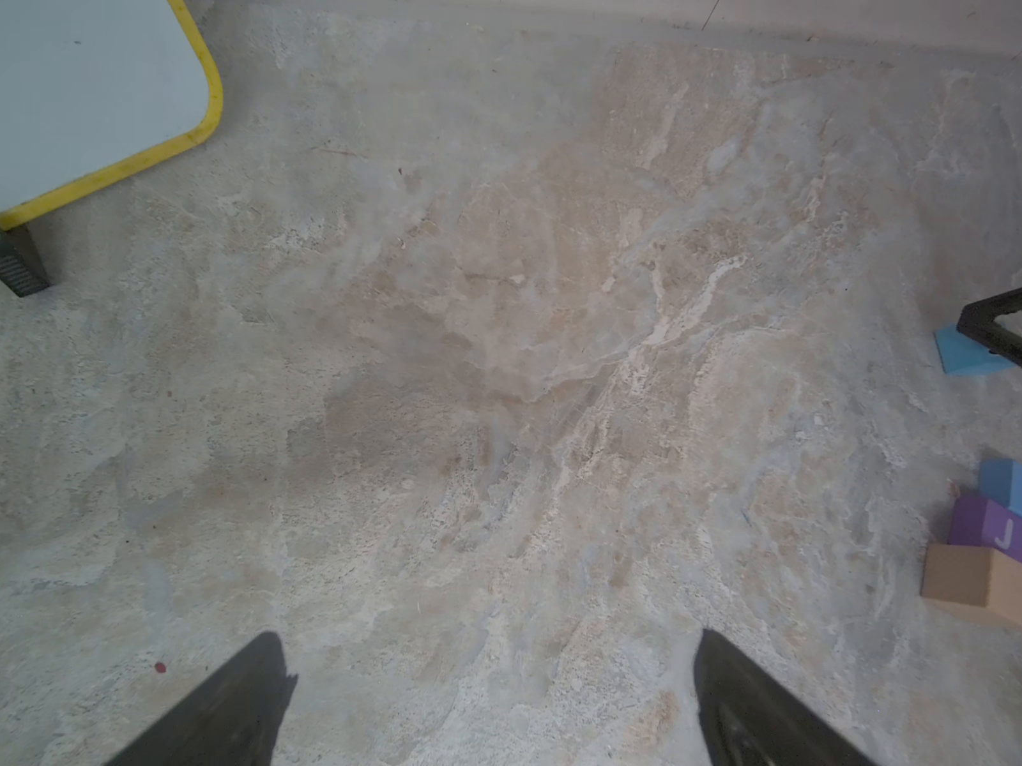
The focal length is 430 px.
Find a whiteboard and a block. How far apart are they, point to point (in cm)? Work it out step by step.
Whiteboard: pixel (39, 89), depth ~ 16.9 cm
Block: pixel (976, 583), depth ~ 21.1 cm
Offset across the image ~ 46.3 cm
Depth offset = 21.1 - 16.9 = 4.2 cm
Distance = sqrt(offset across the image**2 + depth offset**2) = sqrt(46.3**2 + 4.2**2) = 46.5 cm
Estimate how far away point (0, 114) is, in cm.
16.7
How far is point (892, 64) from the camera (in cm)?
31.5
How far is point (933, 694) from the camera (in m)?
0.219
